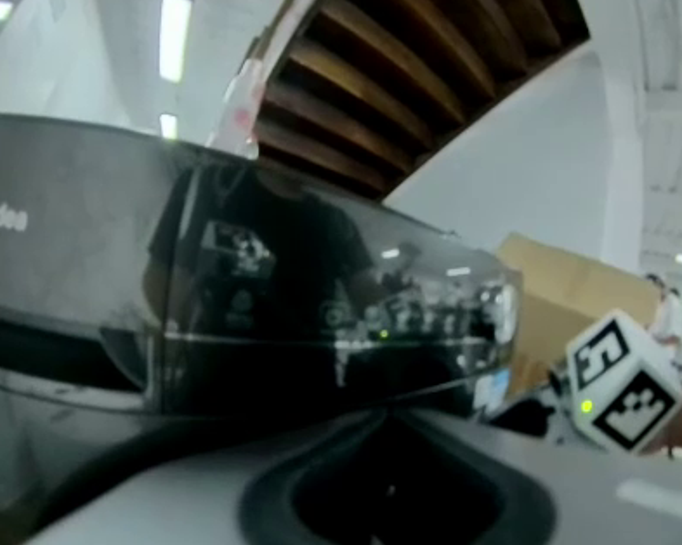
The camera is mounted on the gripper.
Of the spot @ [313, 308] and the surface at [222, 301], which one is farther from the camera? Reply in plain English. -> Of the surface at [222, 301] and the spot @ [313, 308], the more remote from the camera is the spot @ [313, 308].
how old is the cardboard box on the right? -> can't tell from the photo
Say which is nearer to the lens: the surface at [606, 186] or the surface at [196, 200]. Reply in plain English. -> Comparing the surface at [606, 186] and the surface at [196, 200], the smaller distance from the camera belongs to the surface at [196, 200].
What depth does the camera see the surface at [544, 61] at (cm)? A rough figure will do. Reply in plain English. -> From the viewpoint of this photo, the surface at [544, 61] is 105 centimetres away.
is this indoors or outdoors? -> indoors, in a room with a staircase
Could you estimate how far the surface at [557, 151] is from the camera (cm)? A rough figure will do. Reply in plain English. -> In camera coordinates, the surface at [557, 151] has a depth of 110 centimetres.
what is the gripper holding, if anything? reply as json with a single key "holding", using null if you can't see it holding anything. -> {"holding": null}
